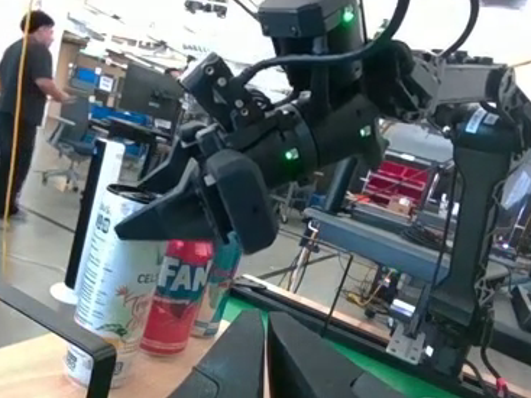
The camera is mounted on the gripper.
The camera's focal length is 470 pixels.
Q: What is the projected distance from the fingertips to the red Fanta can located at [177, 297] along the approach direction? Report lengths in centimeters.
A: 28.2 centimeters
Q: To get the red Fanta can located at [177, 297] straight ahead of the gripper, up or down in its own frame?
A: down
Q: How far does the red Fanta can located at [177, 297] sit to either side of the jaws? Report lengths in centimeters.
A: 5.2 centimeters left
